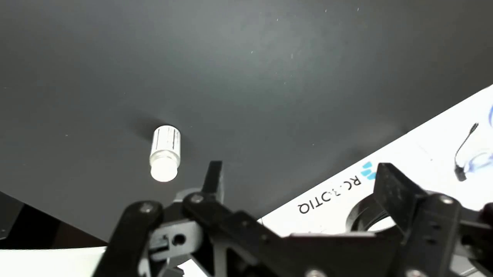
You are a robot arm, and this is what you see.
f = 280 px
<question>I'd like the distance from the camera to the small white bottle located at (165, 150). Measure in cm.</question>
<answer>Looks like 47.0 centimetres.</answer>
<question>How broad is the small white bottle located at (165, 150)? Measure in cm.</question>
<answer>I'd put it at 4.8 centimetres.</answer>
